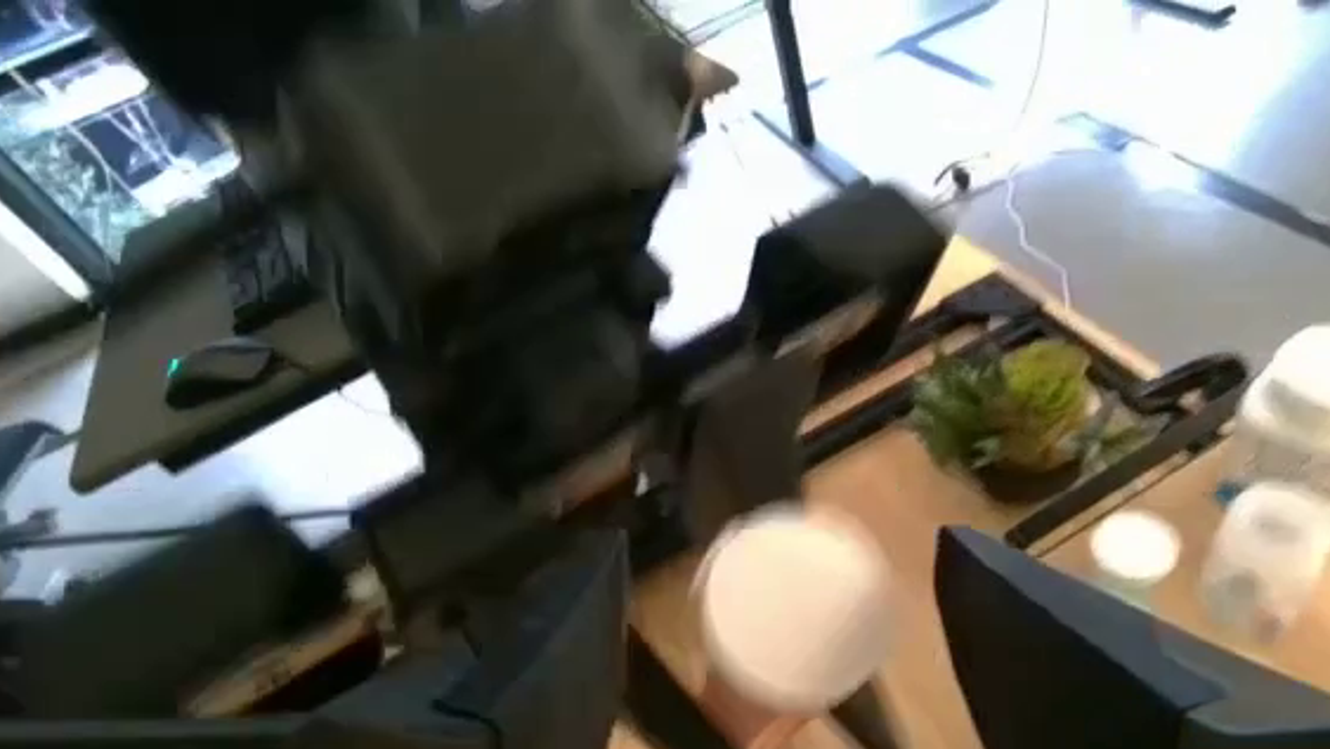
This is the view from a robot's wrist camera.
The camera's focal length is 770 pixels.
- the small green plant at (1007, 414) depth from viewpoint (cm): 46.5
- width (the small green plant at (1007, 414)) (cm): 12.6
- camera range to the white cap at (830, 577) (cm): 10.4
